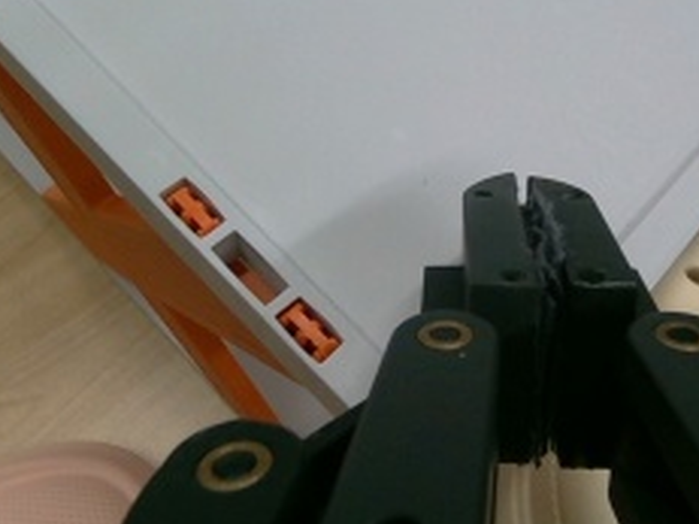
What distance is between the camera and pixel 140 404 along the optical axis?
10.37 inches

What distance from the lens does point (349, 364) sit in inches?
3.94

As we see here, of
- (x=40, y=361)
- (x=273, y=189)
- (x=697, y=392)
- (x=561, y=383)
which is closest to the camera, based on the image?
(x=697, y=392)

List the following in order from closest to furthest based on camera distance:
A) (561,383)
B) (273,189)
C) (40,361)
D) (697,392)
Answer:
1. (697,392)
2. (561,383)
3. (273,189)
4. (40,361)

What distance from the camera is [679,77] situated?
0.13 meters

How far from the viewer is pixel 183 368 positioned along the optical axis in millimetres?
270

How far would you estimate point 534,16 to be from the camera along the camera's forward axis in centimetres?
13.1

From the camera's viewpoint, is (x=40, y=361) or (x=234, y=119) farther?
(x=40, y=361)

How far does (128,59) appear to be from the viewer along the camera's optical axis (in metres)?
0.12

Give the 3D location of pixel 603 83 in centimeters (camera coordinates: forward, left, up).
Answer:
(12.7, -5.2, 3.7)

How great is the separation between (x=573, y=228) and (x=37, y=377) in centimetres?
23.3

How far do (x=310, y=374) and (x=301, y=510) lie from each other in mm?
42

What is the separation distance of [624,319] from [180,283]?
0.11m

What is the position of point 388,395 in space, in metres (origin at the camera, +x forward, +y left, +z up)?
(0.065, -0.004, -0.013)

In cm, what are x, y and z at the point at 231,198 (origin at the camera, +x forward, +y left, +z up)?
(10.9, 1.8, 1.0)

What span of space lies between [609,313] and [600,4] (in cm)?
8.8

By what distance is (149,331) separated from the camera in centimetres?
27.4

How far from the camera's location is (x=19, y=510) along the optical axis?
226 millimetres

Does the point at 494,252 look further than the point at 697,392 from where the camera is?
Yes

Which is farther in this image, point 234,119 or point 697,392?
point 234,119

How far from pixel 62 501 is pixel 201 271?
15.2cm

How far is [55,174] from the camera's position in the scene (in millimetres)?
173
